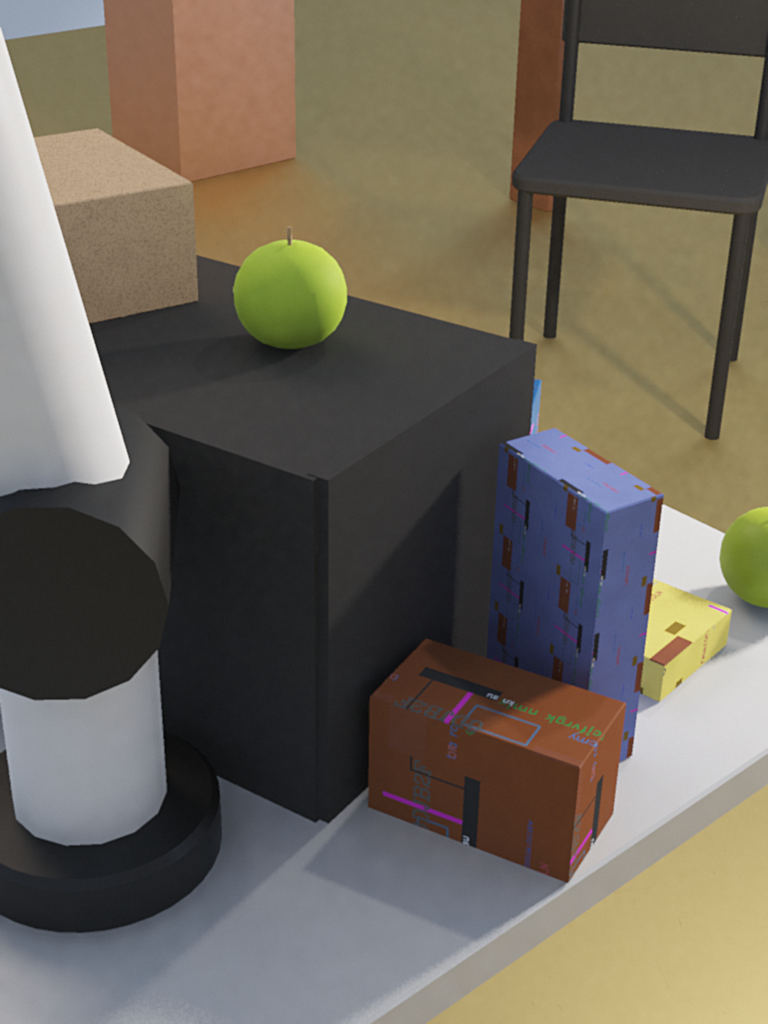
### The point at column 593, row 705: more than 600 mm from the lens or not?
Yes.

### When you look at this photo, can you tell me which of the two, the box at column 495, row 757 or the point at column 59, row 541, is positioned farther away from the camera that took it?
The box at column 495, row 757.

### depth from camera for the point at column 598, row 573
792 mm.

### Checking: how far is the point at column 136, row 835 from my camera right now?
759 mm.

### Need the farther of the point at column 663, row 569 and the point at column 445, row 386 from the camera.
The point at column 663, row 569.

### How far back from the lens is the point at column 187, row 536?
787 mm.

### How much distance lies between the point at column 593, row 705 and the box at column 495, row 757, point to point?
61 mm.

